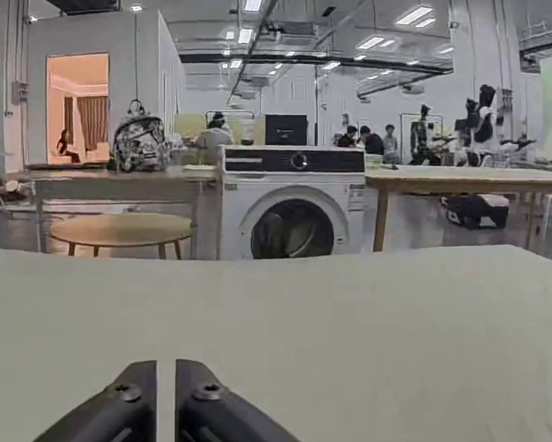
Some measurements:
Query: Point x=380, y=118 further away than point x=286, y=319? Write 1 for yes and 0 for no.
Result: 1
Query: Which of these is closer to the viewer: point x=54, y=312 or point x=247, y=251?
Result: Point x=54, y=312
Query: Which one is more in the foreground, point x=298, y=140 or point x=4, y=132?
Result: Point x=4, y=132
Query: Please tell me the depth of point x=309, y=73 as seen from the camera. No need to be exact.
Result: 8.1 m
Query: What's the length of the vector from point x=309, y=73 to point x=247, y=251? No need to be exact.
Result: 7.4 m
